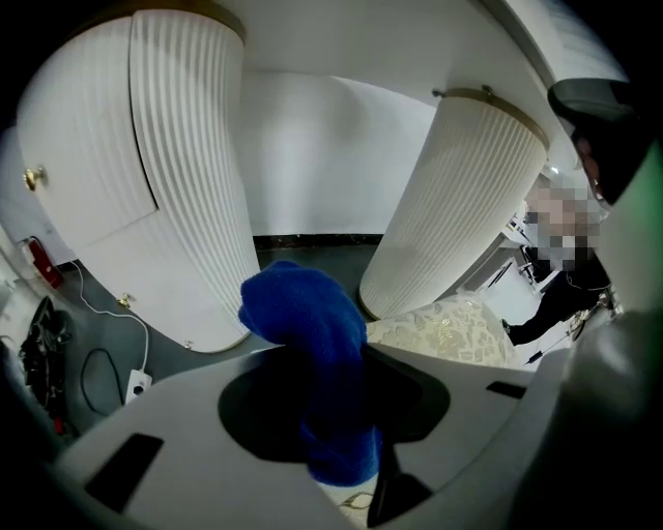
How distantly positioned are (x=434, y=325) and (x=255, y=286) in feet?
0.598

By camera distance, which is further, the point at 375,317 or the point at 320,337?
the point at 375,317

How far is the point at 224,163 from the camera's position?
0.197 meters

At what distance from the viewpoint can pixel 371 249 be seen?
3.017 ft

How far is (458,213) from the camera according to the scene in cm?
26.5

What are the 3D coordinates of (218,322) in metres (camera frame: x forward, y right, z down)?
(0.328, -0.279, 0.142)

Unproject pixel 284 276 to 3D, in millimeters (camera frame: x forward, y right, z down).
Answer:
(85, -26, 6)

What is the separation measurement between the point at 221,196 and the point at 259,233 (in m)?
0.504

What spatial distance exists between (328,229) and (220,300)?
600 millimetres

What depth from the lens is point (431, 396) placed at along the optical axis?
3.9cm

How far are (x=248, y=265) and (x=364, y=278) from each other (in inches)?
17.71

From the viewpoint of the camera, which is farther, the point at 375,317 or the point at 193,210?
the point at 375,317

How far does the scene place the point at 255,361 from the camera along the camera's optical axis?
0.208 feet

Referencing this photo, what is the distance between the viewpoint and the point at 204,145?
0.144 m

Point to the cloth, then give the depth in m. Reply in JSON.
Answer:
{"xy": [310, 352], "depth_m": 0.076}

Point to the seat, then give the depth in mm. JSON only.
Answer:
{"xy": [456, 334], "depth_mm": 144}

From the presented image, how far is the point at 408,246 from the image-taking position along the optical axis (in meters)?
0.385

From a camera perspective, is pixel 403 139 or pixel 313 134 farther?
pixel 403 139

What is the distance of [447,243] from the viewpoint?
315 millimetres
